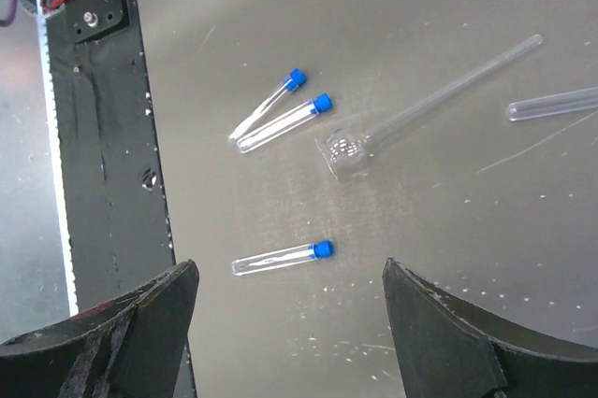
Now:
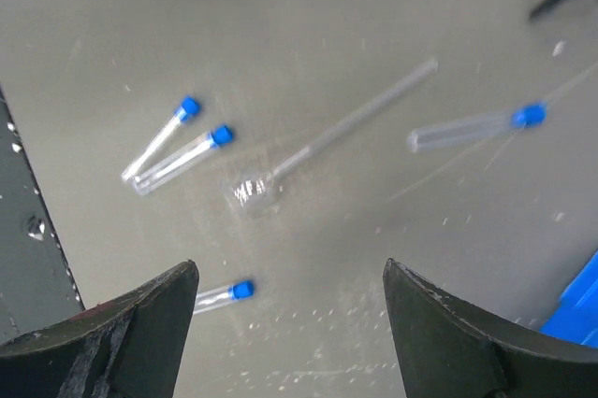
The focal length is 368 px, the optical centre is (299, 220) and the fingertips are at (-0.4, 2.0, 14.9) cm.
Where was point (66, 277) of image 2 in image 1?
[165, 225]
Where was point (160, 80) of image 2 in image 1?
[274, 57]
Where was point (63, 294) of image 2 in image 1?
[159, 241]
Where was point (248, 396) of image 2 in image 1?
[313, 364]
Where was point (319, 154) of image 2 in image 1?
[413, 123]
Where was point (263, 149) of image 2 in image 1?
[358, 117]
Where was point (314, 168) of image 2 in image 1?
[407, 137]
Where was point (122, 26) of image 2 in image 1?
[250, 15]
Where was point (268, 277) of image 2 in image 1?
[348, 241]
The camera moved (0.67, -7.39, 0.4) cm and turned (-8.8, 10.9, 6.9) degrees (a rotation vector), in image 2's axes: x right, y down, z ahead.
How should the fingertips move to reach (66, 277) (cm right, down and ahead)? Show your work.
Same point in image 1: (165, 225)
Lens distortion: small
Without the rotation = (165, 225) rotated by (8.8, -10.9, -6.9) degrees = (76, 188)
Parallax in y = 188 - 277 = -89 px
Pixels from centre = 188 - 220 = -32 px
Depth = (focal length * move down - pixels from centre * move ahead) / parallax = (368 * (-7.39) - (-32) * 0.4) / (-89) = (-2719.52 - (-12.8)) / (-89) = -2706.72 / (-89) = 30.4 cm
Right of the camera ≈ -19.5 cm
Down from the camera ≈ 4.7 cm
From the fingertips = (right, down, depth) - fingertips = (-19.5, 4.7, 30.4) - (-0.4, 2.0, 14.9) = (-19.1, 2.7, 15.5) cm
Between the fingers? no
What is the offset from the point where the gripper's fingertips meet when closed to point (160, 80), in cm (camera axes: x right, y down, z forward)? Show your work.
Same point in image 1: (274, 57)
Lens distortion: small
Without the rotation = (274, 57) rotated by (8.8, -10.9, -6.9) degrees = (170, -15)
Parallax in y = -15 - 80 = -95 px
Pixels from centre = -15 - 220 = -235 px
Depth = (focal length * move down - pixels from centre * move ahead) / parallax = (368 * (-7.39) - (-235) * 0.4) / (-95) = (-2719.52 - (-94)) / (-95) = -2625.52 / (-95) = 27.6 cm
Right of the camera ≈ -10.6 cm
Down from the camera ≈ -10.7 cm
From the fingertips = (right, down, depth) - fingertips = (-10.6, -10.7, 27.6) - (-0.4, 2.0, 14.9) = (-10.2, -12.7, 12.7) cm
Between the fingers? no
